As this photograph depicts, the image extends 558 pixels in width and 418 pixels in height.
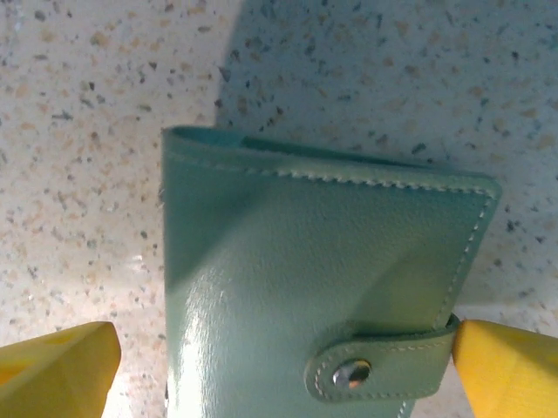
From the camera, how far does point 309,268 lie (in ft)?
0.231

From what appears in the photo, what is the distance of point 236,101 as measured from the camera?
83 mm

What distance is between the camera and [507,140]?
8.2 centimetres

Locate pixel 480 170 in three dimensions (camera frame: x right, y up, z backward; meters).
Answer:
(0.051, 0.011, -0.086)

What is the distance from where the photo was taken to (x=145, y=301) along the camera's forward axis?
112 millimetres

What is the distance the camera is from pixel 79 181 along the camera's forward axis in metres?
0.096

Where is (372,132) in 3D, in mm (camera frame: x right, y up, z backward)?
(23, 20, -84)

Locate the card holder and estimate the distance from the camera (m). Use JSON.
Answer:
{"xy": [305, 270], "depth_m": 0.071}

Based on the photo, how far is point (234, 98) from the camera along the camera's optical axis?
0.083m

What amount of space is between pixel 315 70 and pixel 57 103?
6.6 cm

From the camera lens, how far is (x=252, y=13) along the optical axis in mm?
75

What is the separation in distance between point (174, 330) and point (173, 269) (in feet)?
0.057

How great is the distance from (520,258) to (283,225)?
0.243 ft

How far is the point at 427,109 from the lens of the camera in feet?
0.265

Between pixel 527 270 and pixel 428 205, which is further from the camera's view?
pixel 527 270

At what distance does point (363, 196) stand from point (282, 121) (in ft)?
0.102
